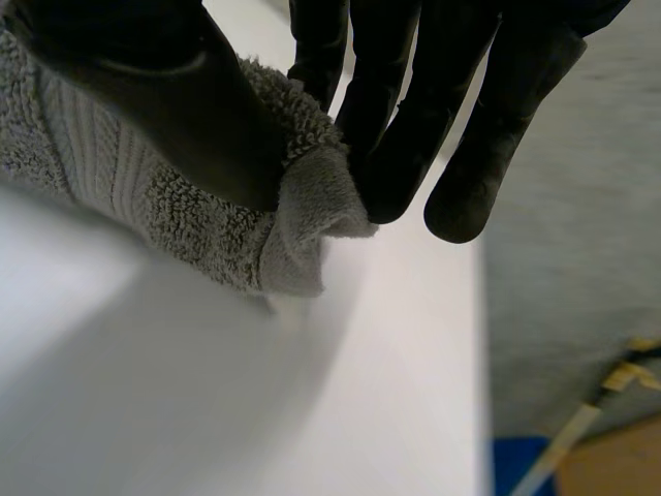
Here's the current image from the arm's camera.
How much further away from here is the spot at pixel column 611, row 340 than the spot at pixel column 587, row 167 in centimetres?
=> About 12.9 centimetres further away.
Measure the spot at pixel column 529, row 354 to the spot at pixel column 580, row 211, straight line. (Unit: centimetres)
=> Just about 31.9 centimetres.
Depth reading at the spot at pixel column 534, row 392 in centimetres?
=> Close to 83.9 centimetres.
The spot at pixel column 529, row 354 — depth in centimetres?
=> I'd estimate 78.8 centimetres.
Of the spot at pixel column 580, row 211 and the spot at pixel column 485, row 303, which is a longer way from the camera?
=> The spot at pixel column 485, row 303, it's more distant.
